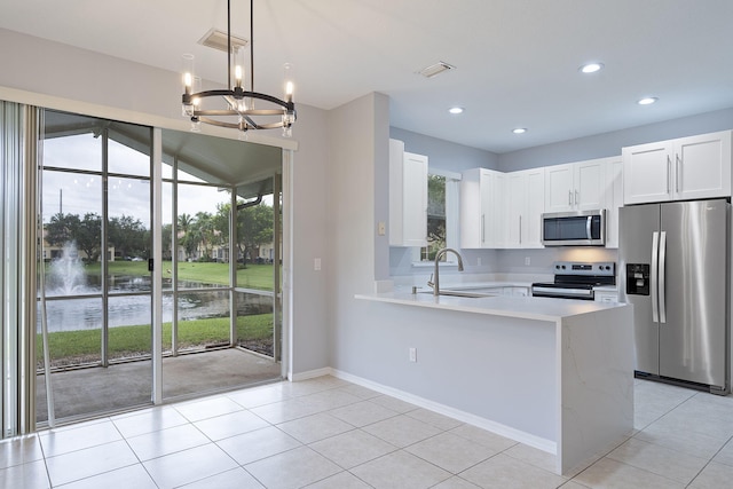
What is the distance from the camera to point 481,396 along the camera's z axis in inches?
123

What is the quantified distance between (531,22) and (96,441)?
3918mm

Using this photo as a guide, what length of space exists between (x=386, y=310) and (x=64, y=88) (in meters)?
2.99

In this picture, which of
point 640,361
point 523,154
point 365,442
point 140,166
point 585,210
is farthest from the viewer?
point 523,154

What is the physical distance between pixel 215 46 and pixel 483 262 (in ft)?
14.8

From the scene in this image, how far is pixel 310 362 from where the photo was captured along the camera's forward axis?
4.39 m

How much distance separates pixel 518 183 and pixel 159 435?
4.98 metres

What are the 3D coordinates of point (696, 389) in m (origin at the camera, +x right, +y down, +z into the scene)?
(3.01, 1.33, 3.97)

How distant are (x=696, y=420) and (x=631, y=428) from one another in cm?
61

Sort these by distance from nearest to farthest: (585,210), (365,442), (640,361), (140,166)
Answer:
(365,442) < (140,166) < (640,361) < (585,210)

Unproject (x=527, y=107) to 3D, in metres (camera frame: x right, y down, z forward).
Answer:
(1.62, -1.39, 4.39)

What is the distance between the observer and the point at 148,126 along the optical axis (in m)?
3.50

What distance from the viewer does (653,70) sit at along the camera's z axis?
348 cm

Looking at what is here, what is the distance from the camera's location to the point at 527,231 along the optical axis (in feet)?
18.9

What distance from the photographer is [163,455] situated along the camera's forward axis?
269 centimetres

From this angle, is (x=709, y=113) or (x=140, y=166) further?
(x=709, y=113)

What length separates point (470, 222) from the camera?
18.9ft

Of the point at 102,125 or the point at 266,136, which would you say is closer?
the point at 102,125

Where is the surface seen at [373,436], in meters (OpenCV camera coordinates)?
(0.05, 1.31, 2.97)

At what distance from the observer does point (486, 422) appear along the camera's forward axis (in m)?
3.10

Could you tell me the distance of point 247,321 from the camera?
4.67 meters

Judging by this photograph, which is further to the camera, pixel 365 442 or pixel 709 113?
pixel 709 113

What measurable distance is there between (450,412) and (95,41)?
3725mm
